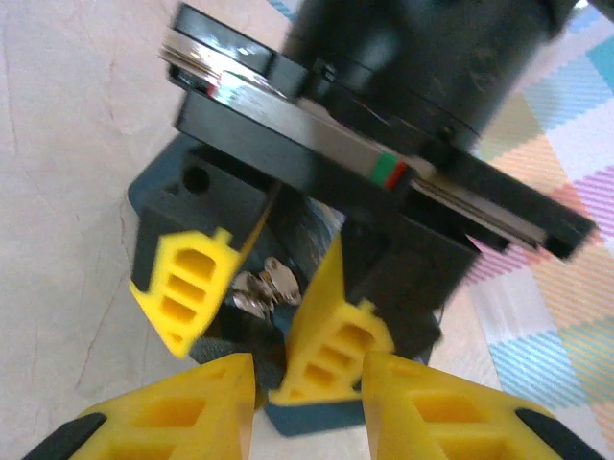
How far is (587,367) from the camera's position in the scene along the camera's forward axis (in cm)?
42.8

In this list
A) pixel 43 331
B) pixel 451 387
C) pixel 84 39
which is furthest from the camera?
pixel 84 39

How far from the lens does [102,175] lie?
199mm

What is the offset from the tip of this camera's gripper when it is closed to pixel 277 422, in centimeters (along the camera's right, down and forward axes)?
(-1.5, 6.8, 10.9)

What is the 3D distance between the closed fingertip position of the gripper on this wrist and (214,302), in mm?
31

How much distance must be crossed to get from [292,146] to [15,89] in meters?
0.19

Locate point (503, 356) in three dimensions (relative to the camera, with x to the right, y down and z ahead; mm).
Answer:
(262, 164, 488)

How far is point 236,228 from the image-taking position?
0.279 feet

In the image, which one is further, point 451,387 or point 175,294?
point 175,294

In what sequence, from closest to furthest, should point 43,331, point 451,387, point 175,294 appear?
point 451,387 → point 175,294 → point 43,331

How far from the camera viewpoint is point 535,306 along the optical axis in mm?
480

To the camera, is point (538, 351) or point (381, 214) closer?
point (381, 214)

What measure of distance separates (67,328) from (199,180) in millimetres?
119

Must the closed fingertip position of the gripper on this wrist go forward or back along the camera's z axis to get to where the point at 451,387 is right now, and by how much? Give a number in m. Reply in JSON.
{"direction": "back", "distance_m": 0.022}

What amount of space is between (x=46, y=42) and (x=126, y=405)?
0.23m

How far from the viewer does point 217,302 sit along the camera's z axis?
0.10 metres

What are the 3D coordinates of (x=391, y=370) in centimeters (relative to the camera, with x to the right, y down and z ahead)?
(1.9, 2.9, 7.9)

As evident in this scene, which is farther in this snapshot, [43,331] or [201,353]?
[43,331]

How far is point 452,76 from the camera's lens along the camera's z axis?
0.234ft

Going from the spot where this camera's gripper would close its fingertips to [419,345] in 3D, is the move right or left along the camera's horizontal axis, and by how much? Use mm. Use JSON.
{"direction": "right", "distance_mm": 27}

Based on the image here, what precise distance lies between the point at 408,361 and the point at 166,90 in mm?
249

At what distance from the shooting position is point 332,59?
75 mm

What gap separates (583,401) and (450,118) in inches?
19.71

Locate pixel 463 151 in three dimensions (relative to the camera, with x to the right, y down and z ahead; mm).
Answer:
(32, -16, 74)

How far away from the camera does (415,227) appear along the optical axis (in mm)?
76

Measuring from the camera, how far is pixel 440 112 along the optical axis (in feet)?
0.24

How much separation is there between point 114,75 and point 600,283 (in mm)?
538
